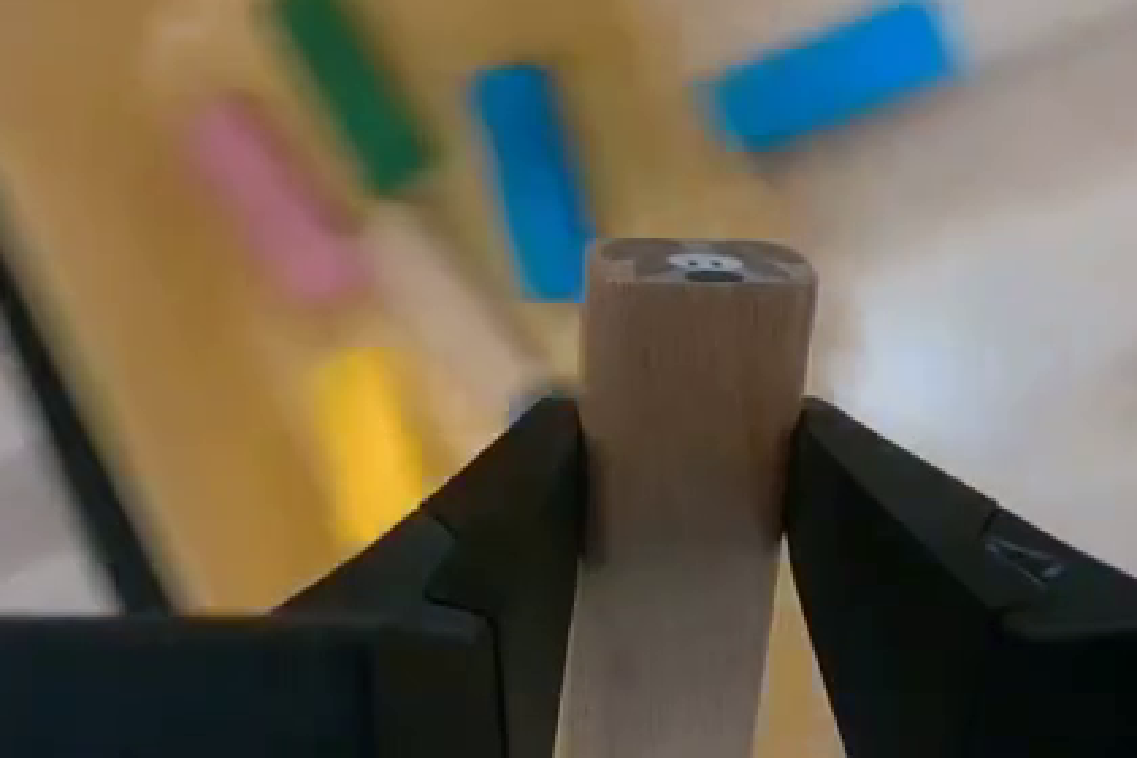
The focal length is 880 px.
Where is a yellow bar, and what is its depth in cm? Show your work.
Position in the image: (372, 448)
Opposite edges: (317, 454), (419, 429)
Size in the image = sqrt((419 - 317)**2 + (454 - 429)**2) = 105 px
True size ~ 3.7 cm
Distance = focal length * true size / size in the image = 880 * 3.7 / 105 = 31.0 cm
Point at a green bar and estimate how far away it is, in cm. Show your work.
Position in the image: (339, 71)
Opposite edges: (317, 100), (388, 62)
Size in the image = sqrt((388 - 317)**2 + (100 - 62)**2) = 81 px
True size ~ 2.7 cm
Distance = focal length * true size / size in the image = 880 * 2.7 / 81 = 29.3 cm
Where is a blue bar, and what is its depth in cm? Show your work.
Position in the image: (531, 182)
Opposite edges: (507, 67), (568, 302)
Size in the image = sqrt((568 - 507)**2 + (302 - 67)**2) = 243 px
True size ~ 7.8 cm
Distance = focal length * true size / size in the image = 880 * 7.8 / 243 = 28.2 cm
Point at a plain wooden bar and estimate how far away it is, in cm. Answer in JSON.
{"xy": [683, 434], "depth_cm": 9.5}
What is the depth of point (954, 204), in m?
0.28
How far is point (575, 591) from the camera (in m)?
0.10
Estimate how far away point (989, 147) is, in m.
0.28
